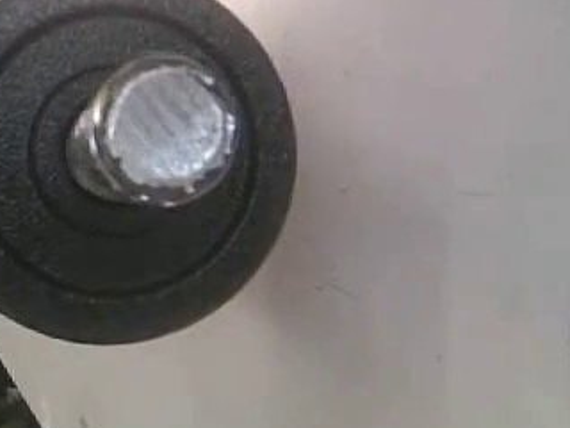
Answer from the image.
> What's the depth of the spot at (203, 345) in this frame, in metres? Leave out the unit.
0.400
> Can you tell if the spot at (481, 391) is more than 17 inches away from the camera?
No
